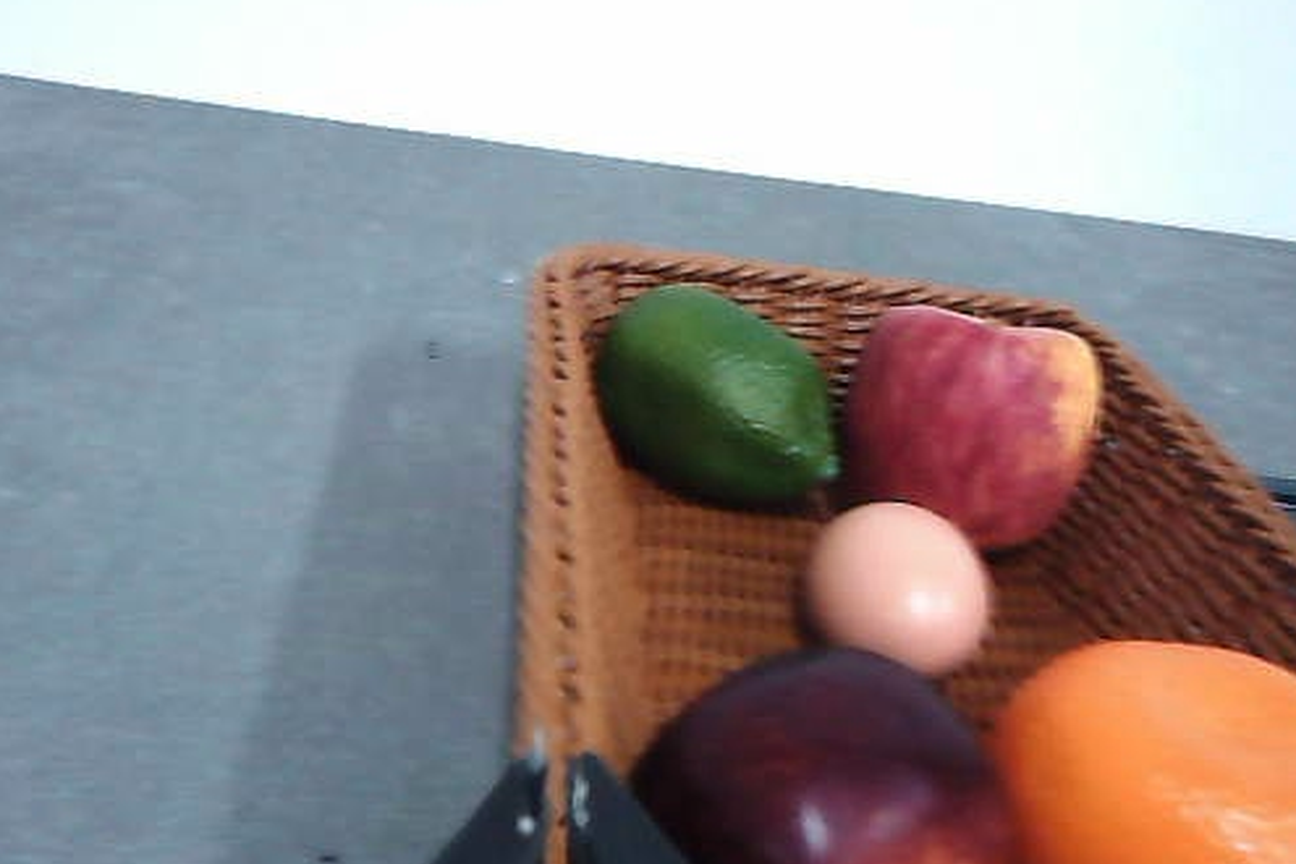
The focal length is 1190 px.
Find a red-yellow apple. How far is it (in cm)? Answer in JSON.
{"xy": [972, 422], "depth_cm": 33.1}
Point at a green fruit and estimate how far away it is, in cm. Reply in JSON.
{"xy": [718, 394], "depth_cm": 34.8}
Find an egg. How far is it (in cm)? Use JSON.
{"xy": [899, 590], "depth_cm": 28.9}
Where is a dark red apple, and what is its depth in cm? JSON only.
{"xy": [836, 807], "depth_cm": 19.7}
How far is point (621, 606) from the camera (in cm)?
29.3
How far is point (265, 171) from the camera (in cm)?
60.8
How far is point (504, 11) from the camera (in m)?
0.66
